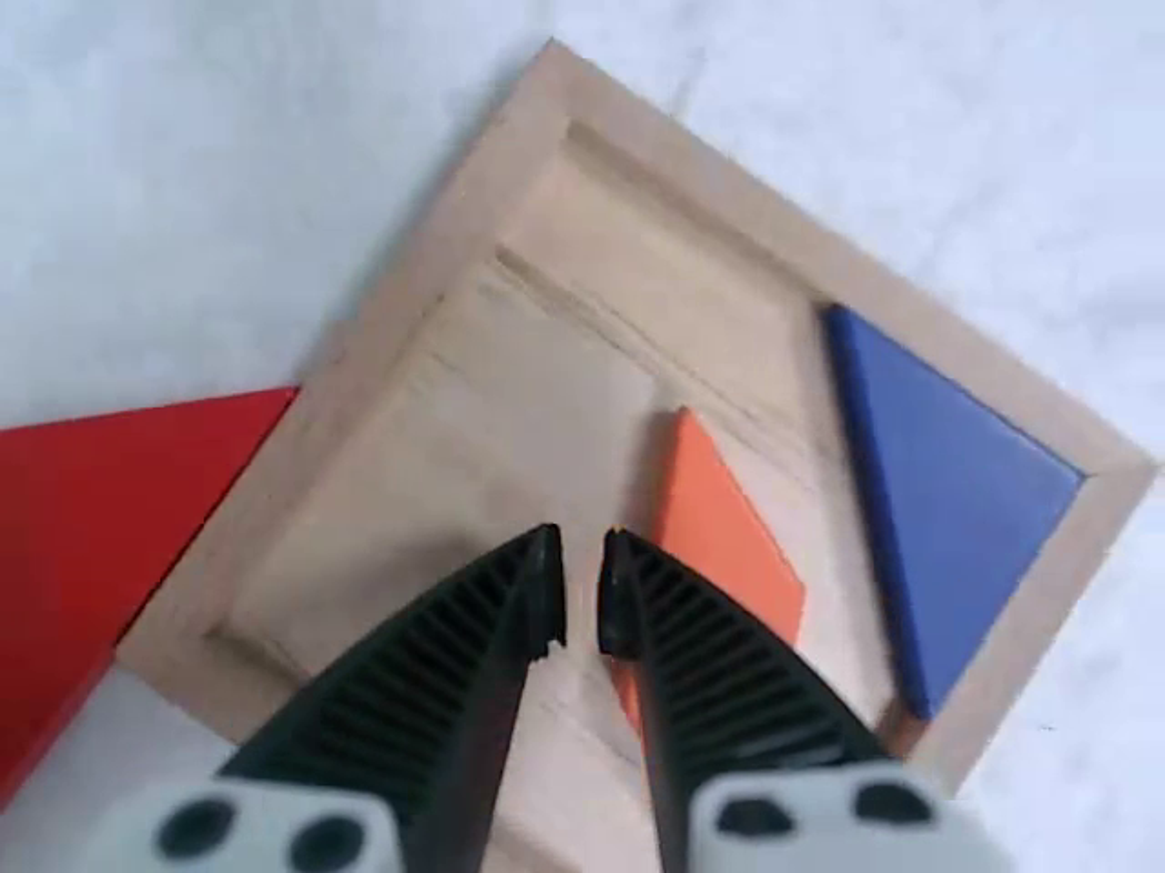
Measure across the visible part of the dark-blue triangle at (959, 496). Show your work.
True size ≈ 3.6 cm
Edge pixels: (865, 516), (1078, 471)
Size in pixels = √((1078 - 865)² + (516 - 471)²) = 218 px
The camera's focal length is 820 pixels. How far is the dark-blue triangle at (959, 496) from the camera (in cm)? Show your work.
Depth = focal length × true size / size in pixels = 820 × 3.6 / 218 = 13.5 cm
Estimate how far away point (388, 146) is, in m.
0.134
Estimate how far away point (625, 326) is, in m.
0.135
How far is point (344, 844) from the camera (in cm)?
7.2
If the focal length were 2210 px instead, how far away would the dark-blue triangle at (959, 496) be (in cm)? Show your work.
Depth = focal length × true size / size in pixels = 2210 × 3.6 / 218 = 36.5 cm
